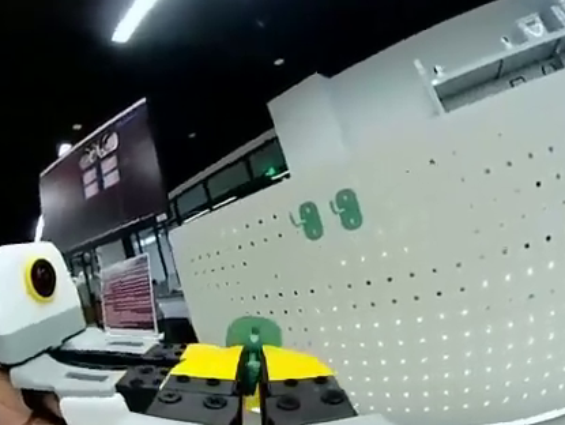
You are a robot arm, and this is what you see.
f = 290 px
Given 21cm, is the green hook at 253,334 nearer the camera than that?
yes

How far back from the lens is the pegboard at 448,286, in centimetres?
The depth is 25.3cm.

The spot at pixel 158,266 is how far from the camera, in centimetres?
502.9cm, roughly.

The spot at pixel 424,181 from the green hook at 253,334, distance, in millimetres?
It's about 226mm.

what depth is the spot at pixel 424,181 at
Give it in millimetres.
262mm.

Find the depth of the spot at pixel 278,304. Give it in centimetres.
38.5cm, roughly.

